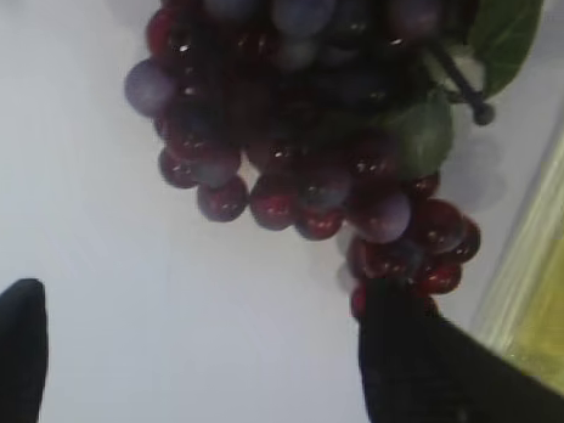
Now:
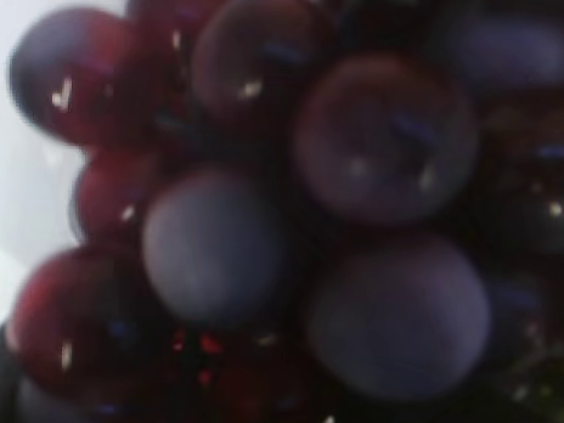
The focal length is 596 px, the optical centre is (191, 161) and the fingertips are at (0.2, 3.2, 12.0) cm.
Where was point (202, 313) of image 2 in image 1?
[225, 14]
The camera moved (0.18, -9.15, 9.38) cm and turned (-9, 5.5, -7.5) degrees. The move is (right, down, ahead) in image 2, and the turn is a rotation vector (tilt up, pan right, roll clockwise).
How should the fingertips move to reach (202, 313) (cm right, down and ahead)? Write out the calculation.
Same point in image 1: (225, 14)
Lens distortion: small
Without the rotation = (225, 14) rotated by (9, -5.5, 7.5) degrees = (194, -87)
Disparity in y = -87 - 313 = -400 px
Pixels from centre = -87 - 161 = -248 px
Depth = (focal length * move down - pixels from centre * move ahead) / disparity = (596 * (-9.15) - (-248) * 9.38) / (-400) = (-5453.4 - (-2326.24)) / (-400) = -3127.16 / (-400) = 7.8 cm
Right of the camera = (x - centre x) * depth / focal length = (202 - 191) * 7.8 / 596 = 0.1 cm
Down from the camera = (y - centre y) * depth / focal length = (313 - 161) * 7.8 / 596 = 2.0 cm
From the fingertips = (right, down, depth) - fingertips = (0.1, 2.0, 7.8) - (0.2, 3.2, 12.0) = (-0.1, -1.2, -4.2) cm
Between the fingers? no
